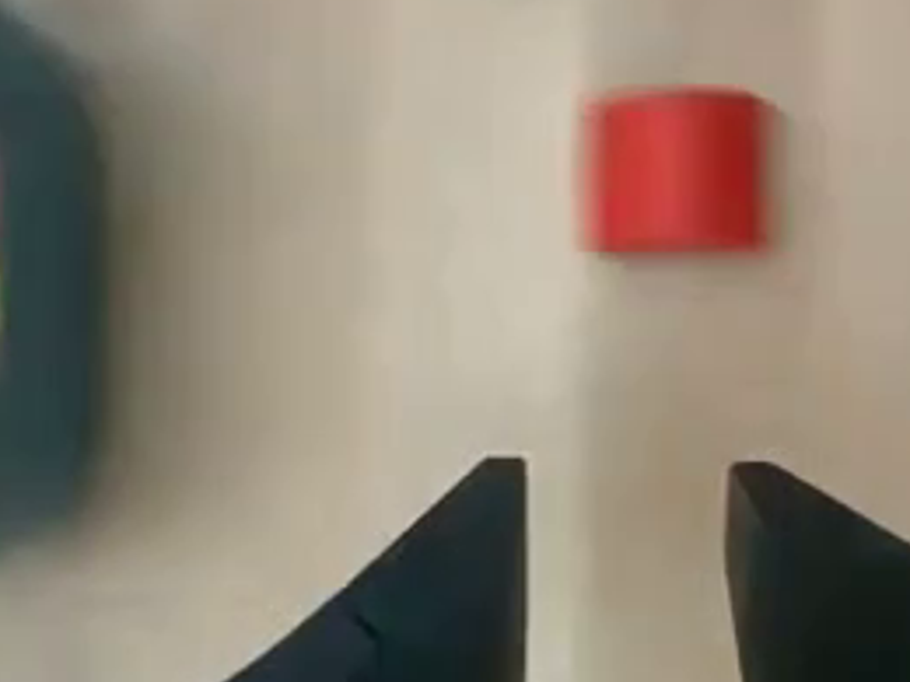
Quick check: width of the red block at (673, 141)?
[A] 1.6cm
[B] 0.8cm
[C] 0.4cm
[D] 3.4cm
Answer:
D
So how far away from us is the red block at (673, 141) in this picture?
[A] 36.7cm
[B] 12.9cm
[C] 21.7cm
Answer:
C
